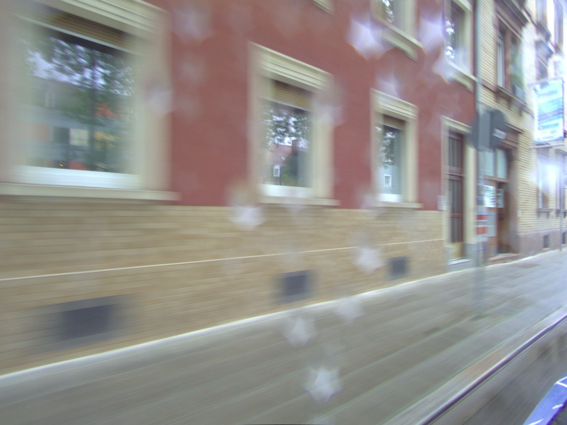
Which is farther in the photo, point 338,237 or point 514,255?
point 514,255

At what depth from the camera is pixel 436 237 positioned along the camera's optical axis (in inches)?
305

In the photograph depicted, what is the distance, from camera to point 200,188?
4160 mm

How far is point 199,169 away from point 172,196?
0.44 m

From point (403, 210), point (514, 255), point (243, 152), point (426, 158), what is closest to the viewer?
point (243, 152)

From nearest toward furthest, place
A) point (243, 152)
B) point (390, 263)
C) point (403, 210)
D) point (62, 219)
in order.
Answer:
1. point (62, 219)
2. point (243, 152)
3. point (390, 263)
4. point (403, 210)

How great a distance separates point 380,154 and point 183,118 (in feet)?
15.4

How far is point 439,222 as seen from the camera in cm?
786

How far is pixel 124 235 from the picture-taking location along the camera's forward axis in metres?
3.62

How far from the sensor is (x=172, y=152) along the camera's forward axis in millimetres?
3936

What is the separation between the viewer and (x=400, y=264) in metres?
6.82

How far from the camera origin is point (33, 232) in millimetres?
3117

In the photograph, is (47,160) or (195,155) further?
(195,155)

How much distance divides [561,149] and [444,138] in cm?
1031

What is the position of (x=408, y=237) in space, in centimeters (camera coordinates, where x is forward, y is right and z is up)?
(702, 250, -48)

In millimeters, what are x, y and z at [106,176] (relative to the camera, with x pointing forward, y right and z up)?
(3703, -1860, 361)

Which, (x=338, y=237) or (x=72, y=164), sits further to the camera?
(x=338, y=237)

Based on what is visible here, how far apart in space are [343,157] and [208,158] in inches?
96.1

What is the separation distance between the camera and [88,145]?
367cm

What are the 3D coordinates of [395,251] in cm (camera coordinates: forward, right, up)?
(667, 213, -72)

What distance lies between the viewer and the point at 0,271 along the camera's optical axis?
117 inches

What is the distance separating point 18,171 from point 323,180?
382 centimetres

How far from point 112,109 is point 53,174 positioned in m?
1.04
